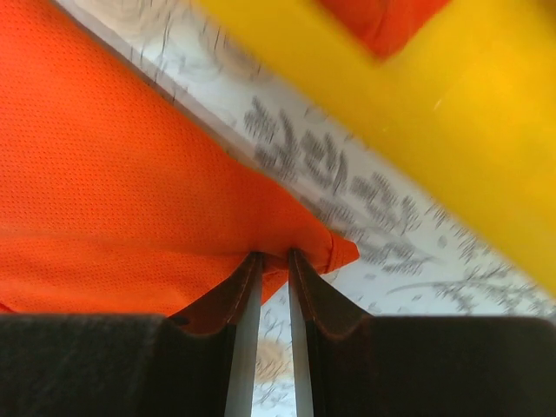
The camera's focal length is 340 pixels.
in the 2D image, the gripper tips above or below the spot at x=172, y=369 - Above
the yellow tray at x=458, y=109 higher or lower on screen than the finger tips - Higher
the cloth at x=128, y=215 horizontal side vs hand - Left
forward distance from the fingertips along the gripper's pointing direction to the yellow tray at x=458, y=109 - 0.029m
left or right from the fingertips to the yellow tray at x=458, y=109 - Right
